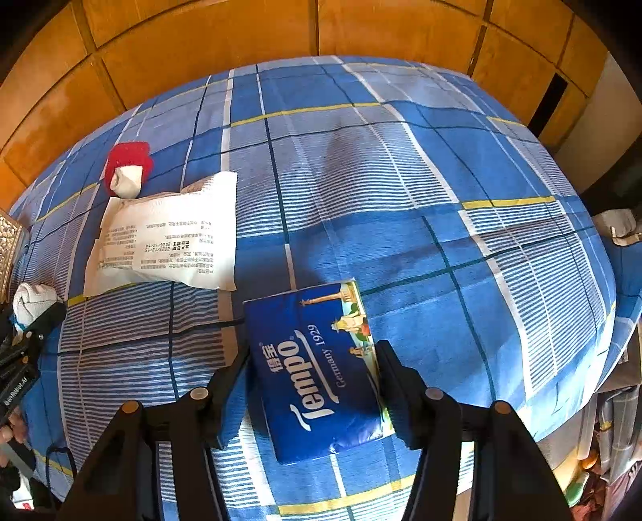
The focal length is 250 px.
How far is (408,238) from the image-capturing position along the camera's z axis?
0.15m

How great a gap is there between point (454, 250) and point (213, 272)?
15.0 centimetres

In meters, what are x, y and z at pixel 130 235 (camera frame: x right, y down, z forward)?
(-0.115, -0.028, 0.120)

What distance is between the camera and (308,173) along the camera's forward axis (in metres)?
0.17

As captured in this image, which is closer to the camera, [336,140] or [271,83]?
[336,140]

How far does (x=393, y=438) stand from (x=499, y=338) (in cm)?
8.7

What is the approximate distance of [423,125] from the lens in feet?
0.67

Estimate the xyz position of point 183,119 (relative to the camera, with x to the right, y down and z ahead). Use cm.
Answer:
(-16.2, -19.8, 22.3)

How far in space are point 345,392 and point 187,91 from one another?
1.418 ft

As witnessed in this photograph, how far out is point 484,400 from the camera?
0.341 feet

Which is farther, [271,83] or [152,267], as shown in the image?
[271,83]

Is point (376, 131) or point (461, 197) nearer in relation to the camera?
point (461, 197)

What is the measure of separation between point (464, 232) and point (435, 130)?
0.14 metres

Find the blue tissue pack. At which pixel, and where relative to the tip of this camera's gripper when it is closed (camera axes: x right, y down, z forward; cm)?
(317, 373), offset (0.0, 0.0, -3.8)

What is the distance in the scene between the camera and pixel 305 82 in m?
0.24

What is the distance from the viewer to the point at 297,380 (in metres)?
0.09

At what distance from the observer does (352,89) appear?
235 millimetres

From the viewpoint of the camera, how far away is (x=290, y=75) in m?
0.26
